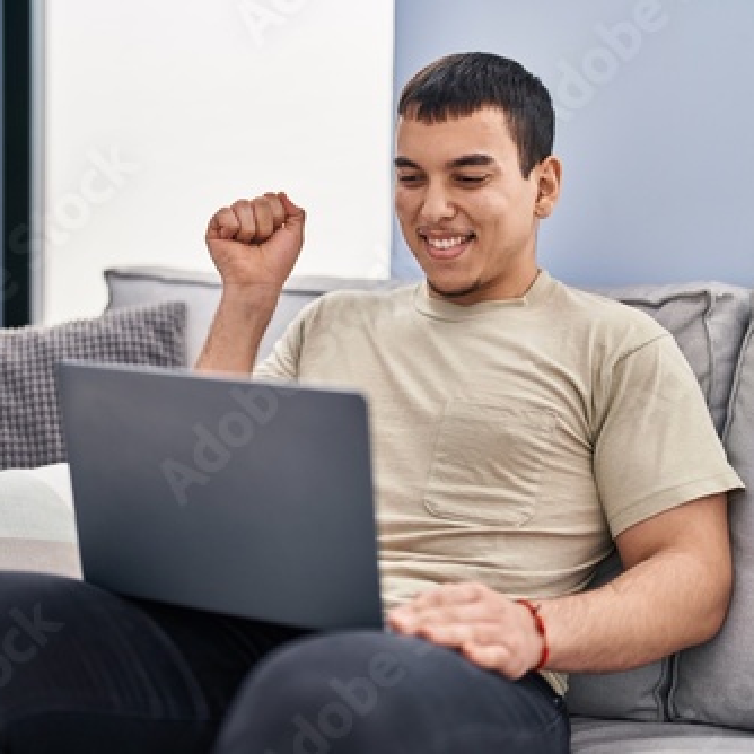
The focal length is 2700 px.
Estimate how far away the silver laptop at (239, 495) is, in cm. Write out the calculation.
Opposite edges: (72, 495), (374, 495)
Real size ≈ 25.0 cm
Size in the image = 374 - 72 = 302 px
Distance from the camera = focal length · real size / size in the image = 2700 · 25.0 / 302 = 223.5 cm
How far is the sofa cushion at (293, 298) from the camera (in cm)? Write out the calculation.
Opposite edges: (107, 268), (396, 285)
Real size ≈ 33.0 cm
Size in the image = √((396 - 107)² + (285 - 268)²) = 289 px
Distance from the camera = focal length · real size / size in the image = 2700 · 33.0 / 289 = 308.3 cm
